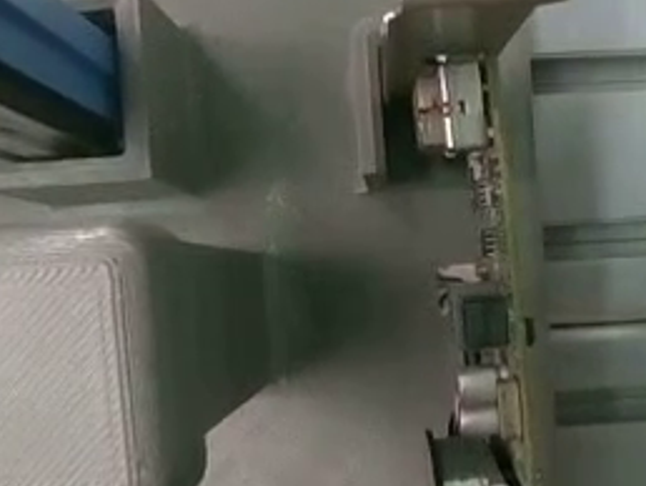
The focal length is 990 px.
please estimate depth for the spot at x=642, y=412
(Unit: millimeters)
228 mm.
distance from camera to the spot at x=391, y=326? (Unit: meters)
0.230 m.
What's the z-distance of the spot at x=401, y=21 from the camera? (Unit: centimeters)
11.8 cm.
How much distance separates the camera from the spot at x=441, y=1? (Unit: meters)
0.111 m.
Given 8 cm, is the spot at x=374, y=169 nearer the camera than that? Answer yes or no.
No.
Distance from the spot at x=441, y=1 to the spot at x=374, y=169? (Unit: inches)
3.2 in.
